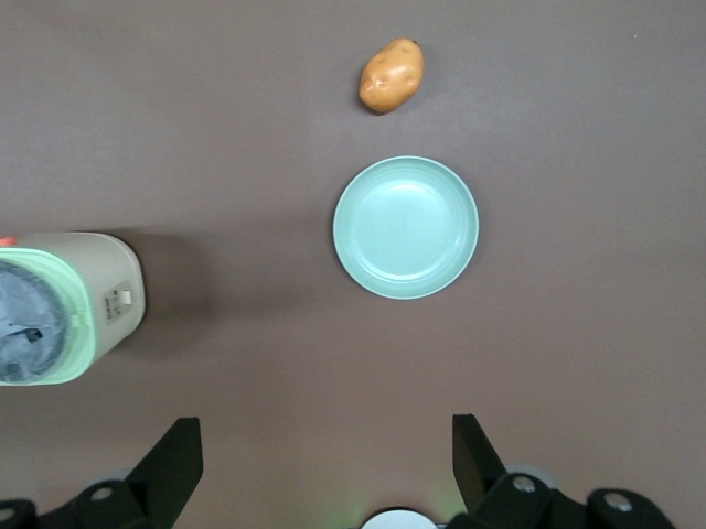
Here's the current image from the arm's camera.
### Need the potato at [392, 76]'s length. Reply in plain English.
The longest visible dimension of the potato at [392, 76] is 0.094m.

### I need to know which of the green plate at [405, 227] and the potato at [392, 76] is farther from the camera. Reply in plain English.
Of the green plate at [405, 227] and the potato at [392, 76], the one with the larger depth is the green plate.

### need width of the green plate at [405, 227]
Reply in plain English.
The breadth of the green plate at [405, 227] is about 0.201m.

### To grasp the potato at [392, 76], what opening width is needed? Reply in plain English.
The potato at [392, 76] has a width of 0.067m.

